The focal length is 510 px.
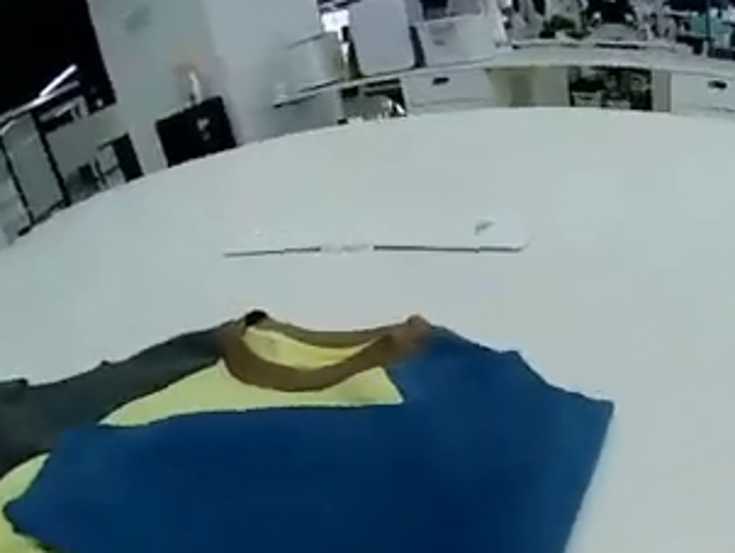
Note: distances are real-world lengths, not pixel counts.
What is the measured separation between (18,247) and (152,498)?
1568 millimetres

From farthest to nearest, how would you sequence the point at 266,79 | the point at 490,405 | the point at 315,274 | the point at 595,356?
the point at 266,79
the point at 315,274
the point at 595,356
the point at 490,405

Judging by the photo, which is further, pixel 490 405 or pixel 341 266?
pixel 341 266

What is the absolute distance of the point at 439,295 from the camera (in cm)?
32.8

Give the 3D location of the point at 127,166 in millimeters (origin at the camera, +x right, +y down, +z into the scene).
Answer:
(-1624, -850, 3237)

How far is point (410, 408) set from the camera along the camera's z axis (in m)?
0.228

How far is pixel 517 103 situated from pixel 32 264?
227.6 cm

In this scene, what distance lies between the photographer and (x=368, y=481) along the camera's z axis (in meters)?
0.194

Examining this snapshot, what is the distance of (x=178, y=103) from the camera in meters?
2.773

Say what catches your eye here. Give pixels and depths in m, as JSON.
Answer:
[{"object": "grey sleeve", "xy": [49, 405], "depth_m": 0.345}]

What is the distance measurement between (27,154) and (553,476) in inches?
268.13

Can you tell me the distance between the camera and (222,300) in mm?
415

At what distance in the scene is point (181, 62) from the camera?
2646mm

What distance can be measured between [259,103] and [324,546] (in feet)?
9.523

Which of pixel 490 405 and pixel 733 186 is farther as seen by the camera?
pixel 733 186

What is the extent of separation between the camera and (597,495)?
6.52 inches

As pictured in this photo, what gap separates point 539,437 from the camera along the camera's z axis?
0.191 m

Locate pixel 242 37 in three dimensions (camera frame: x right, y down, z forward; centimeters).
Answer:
(-71.9, -140.5, 266.5)
